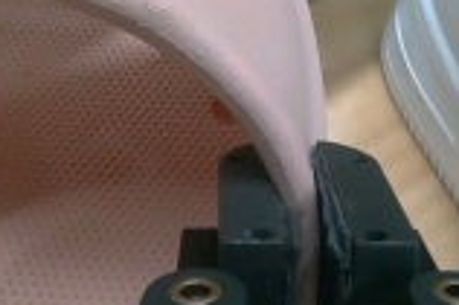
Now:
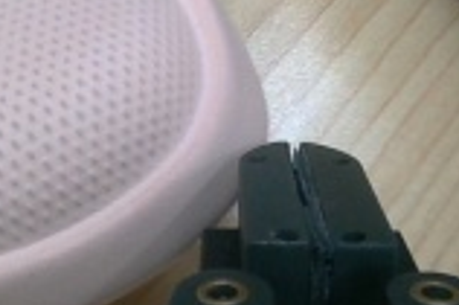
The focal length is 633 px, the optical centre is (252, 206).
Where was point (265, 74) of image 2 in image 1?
hidden
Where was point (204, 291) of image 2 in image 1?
on the gripper
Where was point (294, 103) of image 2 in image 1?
hidden
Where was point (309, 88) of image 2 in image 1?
hidden
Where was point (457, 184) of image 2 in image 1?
out of view
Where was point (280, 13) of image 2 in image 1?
hidden
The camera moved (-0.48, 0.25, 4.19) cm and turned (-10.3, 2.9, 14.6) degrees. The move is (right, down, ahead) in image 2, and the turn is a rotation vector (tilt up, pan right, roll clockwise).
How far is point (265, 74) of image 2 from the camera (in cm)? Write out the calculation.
Match in image 1: hidden, so can't triangulate
Estimated depth ≈ 15.7 cm
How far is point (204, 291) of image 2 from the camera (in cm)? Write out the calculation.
Match in image 1: it moves with the camera, so can't triangulate
Estimated depth ≈ 7.4 cm
